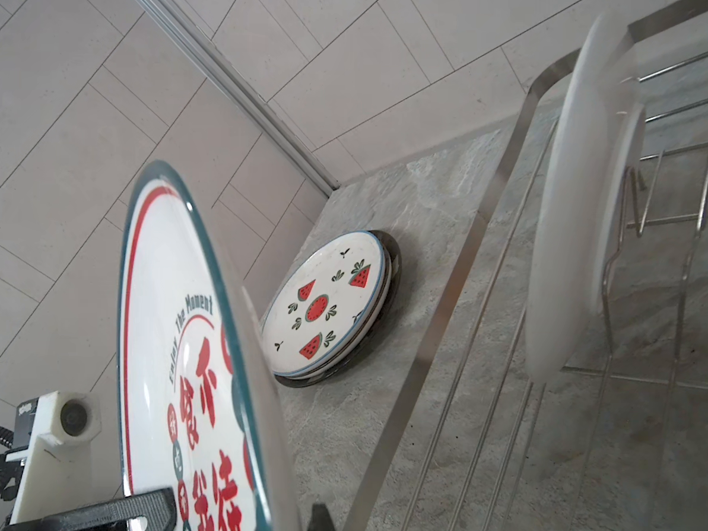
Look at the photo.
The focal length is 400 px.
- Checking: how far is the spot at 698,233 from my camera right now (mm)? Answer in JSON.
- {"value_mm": 306}
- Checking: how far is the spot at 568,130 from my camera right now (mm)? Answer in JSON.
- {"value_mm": 177}
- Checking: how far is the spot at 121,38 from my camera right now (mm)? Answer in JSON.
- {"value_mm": 633}
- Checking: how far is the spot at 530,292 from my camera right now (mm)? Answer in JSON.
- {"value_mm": 185}
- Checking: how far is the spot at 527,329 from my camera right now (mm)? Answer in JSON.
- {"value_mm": 197}
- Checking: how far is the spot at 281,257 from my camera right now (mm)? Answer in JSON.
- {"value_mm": 793}
